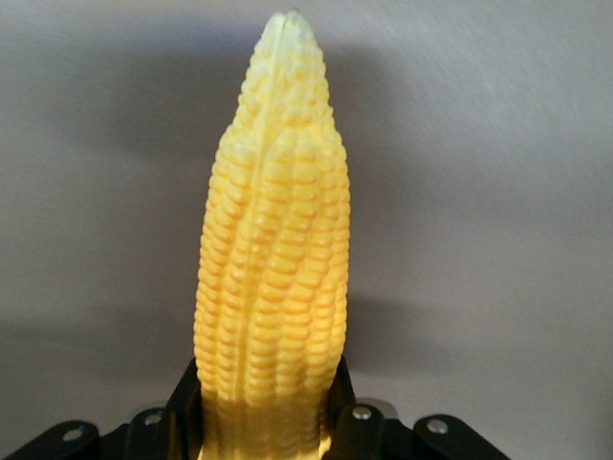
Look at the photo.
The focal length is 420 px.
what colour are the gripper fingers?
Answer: The gripper fingers are black.
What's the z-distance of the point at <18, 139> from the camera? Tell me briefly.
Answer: The point at <18, 139> sits about 0.143 metres away.
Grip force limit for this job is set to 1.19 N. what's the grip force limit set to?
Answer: The grip force limit is 1.19 N.
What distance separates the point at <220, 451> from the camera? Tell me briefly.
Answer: That's 0.124 metres.
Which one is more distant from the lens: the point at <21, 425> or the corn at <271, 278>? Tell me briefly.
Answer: The point at <21, 425> is more distant.
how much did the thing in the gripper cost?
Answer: can't tell from a photo
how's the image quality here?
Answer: a bit soft and grainy
